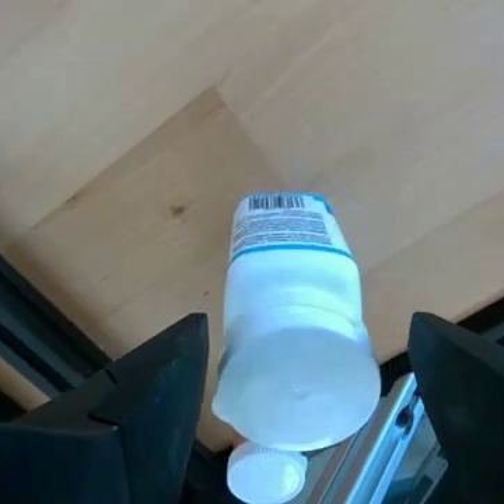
A grasp on the white bottle at (x=298, y=391) requires a jaw opening of about 3.6 centimetres.
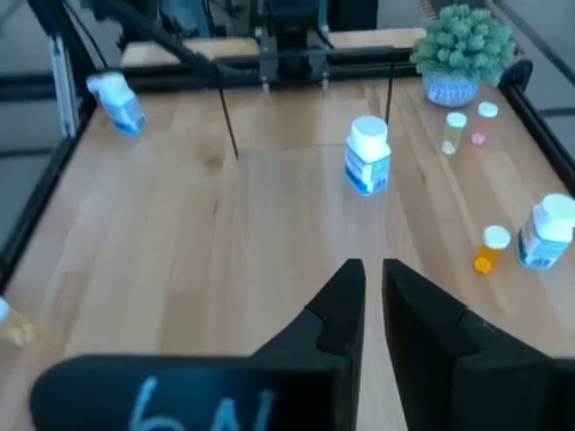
A grasp on the small white-capped bottle at (x=367, y=149) requires a jaw opening of about 5.2 centimetres.
